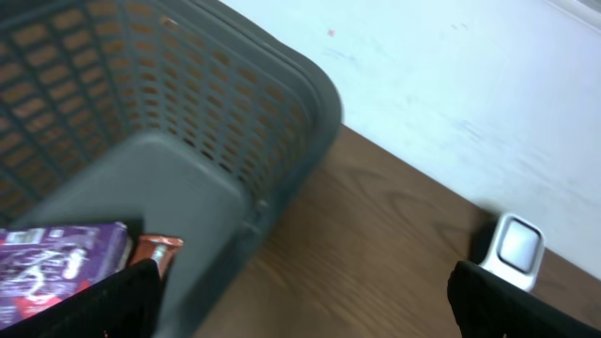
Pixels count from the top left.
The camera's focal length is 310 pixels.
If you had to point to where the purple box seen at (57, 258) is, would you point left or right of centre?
left
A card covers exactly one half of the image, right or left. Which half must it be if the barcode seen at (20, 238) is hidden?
left
